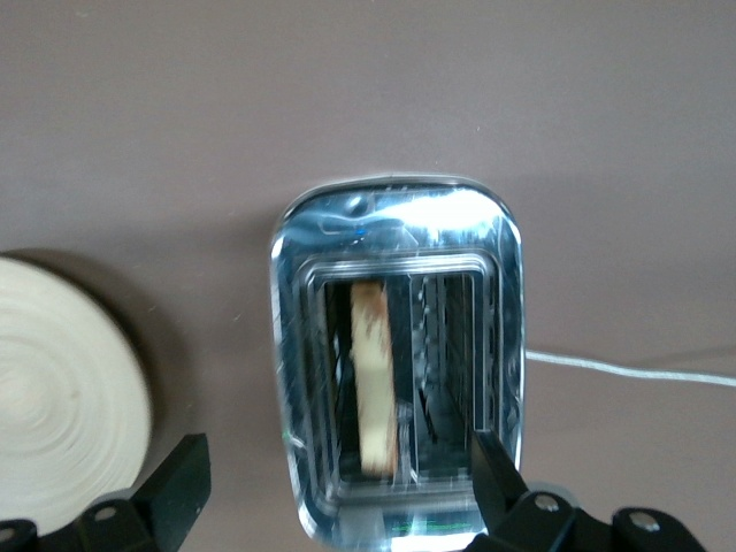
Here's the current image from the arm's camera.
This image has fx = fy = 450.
Operator: The spot at column 606, row 156 to the spot at column 183, row 262, how far in inches?
Robot: 16.7 inches.
Operator: Given the spot at column 667, row 429 and the spot at column 490, row 422, return the one closer to the camera.
Robot: The spot at column 490, row 422.
Operator: Let me know the depth of the spot at column 600, row 154. [inches]
Robot: 16.7 inches.
Operator: between the spot at column 606, row 156 and the spot at column 300, row 414 which is further from camera
Robot: The spot at column 606, row 156.
Operator: Give me the direct distance from the spot at column 600, row 154 to the spot at column 490, row 422. [inches]
Robot: 11.4 inches.
Operator: How far would I have to move to get from the spot at column 300, row 414 to the spot at column 108, row 198 in a straight line in inches?
Robot: 12.0 inches.
Operator: Is the spot at column 183, row 262 more distant from the camera than 7 inches?
Robot: Yep.
Operator: What is the distance between the camera and the spot at column 108, row 198 in inches?
Robot: 16.8 inches.
